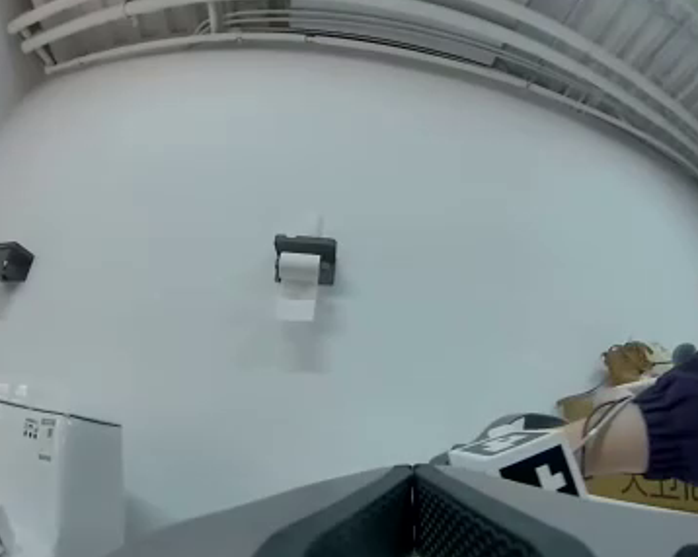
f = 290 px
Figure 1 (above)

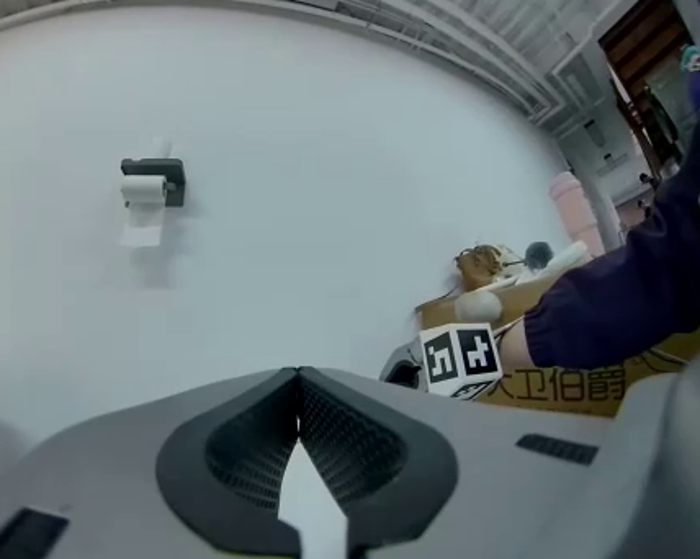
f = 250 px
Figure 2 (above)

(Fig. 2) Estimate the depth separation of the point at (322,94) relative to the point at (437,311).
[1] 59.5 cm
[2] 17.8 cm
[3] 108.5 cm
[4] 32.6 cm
[2]
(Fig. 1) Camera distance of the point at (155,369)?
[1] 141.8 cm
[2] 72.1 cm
[2]
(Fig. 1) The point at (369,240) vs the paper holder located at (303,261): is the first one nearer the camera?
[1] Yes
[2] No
[2]
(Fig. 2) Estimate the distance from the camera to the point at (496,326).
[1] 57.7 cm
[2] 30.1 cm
[1]
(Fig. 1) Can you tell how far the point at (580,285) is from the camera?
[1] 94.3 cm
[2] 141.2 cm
[1]
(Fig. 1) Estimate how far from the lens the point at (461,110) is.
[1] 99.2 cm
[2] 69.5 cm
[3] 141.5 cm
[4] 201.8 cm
[3]
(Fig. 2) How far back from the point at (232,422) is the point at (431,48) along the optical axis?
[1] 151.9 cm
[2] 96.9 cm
[1]
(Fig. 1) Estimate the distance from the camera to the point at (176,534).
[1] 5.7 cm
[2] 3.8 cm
[1]
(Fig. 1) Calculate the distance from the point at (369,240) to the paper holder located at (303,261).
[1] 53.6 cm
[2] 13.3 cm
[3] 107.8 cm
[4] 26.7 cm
[4]
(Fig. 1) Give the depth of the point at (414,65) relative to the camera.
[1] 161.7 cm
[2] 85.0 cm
[1]
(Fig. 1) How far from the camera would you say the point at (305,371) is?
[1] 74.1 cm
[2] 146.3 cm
[1]
